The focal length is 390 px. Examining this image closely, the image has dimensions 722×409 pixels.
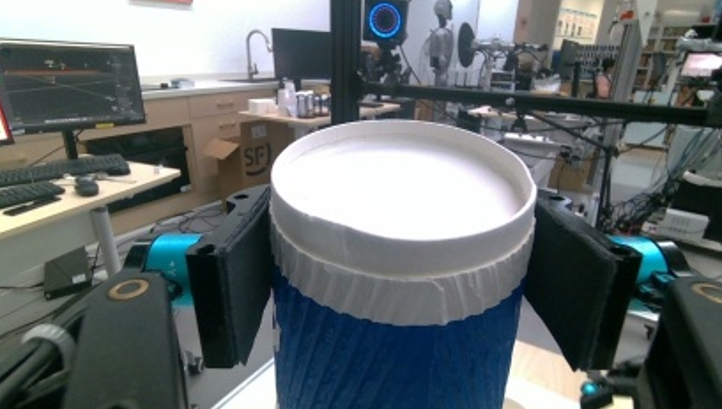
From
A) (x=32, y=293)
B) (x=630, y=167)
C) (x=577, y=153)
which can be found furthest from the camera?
(x=630, y=167)

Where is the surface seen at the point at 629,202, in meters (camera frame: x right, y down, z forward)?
(1.938, -0.013, 2.765)

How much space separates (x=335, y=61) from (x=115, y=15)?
2055mm

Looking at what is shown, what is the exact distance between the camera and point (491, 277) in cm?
7.4

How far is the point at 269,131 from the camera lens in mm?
2581

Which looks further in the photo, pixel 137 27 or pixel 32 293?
pixel 137 27

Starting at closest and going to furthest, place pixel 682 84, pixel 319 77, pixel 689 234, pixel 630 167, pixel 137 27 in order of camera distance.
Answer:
1. pixel 689 234
2. pixel 137 27
3. pixel 319 77
4. pixel 630 167
5. pixel 682 84

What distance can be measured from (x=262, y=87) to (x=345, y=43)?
1984 millimetres

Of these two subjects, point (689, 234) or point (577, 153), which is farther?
point (689, 234)

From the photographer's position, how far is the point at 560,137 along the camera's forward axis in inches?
60.61

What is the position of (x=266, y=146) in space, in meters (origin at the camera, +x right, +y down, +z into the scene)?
(-0.640, -0.395, 2.595)

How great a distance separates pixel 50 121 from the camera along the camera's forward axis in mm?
1422

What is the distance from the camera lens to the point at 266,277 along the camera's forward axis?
0.091 meters

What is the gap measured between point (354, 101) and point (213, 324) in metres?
1.330

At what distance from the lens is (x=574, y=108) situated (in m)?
1.001

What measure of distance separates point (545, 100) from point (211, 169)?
2.381 m

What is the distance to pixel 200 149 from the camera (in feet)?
8.869

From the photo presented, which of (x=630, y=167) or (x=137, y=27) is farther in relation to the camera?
(x=630, y=167)

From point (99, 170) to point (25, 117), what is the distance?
0.290 m

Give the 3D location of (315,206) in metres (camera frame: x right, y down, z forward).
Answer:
(-0.009, 0.000, 0.078)

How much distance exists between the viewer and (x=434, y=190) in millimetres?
88

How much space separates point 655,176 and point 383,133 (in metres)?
4.625

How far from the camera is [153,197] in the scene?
8.235 ft
